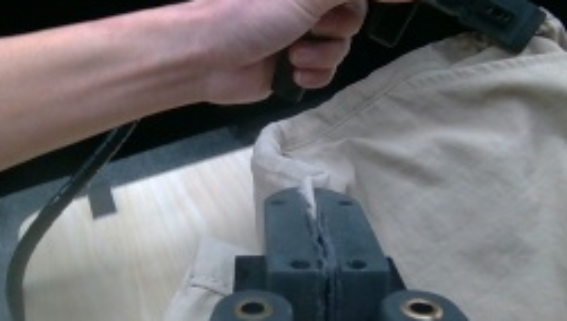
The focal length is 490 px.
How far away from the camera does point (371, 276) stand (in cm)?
7.8

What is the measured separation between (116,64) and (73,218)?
0.743 feet

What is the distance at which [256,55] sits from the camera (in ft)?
0.860

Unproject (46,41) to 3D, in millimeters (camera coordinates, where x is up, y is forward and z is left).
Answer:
(56, 233, 113)

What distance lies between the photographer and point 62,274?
365 millimetres

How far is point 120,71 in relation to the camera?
243 millimetres

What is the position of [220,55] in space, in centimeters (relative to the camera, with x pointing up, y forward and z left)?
(5.3, 25.6, 3.3)

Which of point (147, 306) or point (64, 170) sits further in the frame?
point (64, 170)

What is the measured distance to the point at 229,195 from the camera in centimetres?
43.6

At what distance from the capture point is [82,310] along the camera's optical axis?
0.336m

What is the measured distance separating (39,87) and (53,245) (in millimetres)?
206

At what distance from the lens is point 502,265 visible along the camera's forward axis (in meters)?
0.250

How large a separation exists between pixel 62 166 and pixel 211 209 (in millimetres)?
1123

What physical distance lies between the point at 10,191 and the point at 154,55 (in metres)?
1.301

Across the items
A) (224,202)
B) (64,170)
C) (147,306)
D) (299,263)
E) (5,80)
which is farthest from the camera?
(64,170)

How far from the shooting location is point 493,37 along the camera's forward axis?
280 mm

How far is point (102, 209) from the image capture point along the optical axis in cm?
42.5

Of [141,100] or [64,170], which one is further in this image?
[64,170]

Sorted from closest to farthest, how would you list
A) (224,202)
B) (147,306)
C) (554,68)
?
1. (554,68)
2. (147,306)
3. (224,202)

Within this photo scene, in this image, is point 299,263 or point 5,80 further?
point 5,80

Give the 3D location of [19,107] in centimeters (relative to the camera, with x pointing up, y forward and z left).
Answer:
(2.5, 22.9, 12.5)

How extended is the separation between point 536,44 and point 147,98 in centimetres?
21.4

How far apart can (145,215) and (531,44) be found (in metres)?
0.312
